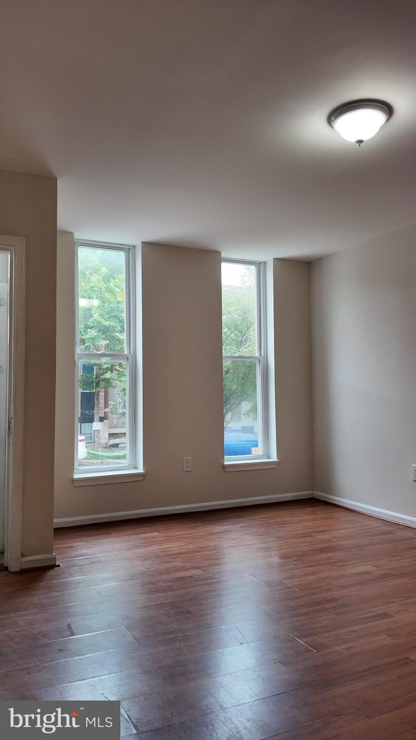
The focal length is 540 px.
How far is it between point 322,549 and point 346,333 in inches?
86.3

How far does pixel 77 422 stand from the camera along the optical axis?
464 centimetres

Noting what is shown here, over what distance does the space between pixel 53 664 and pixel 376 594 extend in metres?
1.68

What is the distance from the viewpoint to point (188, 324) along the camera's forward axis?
5055 millimetres

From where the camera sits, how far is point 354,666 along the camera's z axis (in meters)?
2.09

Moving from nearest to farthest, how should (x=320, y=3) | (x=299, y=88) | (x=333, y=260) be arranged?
(x=320, y=3) < (x=299, y=88) < (x=333, y=260)

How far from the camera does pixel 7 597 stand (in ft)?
9.32

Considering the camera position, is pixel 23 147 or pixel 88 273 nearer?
pixel 23 147

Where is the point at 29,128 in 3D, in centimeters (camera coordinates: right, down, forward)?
(-94, -128, 284)

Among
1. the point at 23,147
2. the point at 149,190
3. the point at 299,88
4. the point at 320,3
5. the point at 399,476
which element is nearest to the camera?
the point at 320,3

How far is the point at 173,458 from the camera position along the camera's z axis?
491 cm

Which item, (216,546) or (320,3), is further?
(216,546)

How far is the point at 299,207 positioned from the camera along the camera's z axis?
4.02m

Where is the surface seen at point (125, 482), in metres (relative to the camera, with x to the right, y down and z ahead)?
(-0.72, 0.98, 4.66)

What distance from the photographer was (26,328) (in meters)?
3.37

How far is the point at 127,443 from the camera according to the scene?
4.89 metres

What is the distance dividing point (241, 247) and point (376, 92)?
8.54ft

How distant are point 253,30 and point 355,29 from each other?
40 centimetres

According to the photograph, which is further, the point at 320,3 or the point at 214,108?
the point at 214,108

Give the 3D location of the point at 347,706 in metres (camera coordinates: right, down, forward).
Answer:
(0.47, 1.14, 1.82)

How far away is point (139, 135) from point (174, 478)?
3018 mm

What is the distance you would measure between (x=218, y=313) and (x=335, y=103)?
9.04ft

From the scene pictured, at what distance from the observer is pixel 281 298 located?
5523mm
